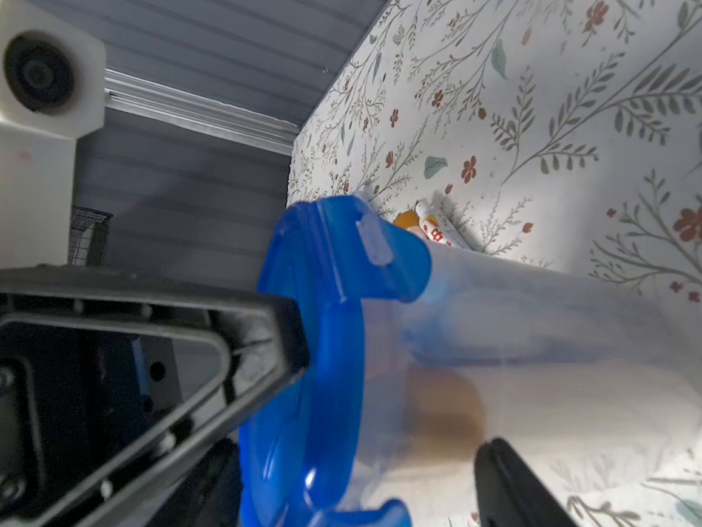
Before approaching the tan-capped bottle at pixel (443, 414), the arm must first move 0.7 inches to the right and 0.6 inches up.
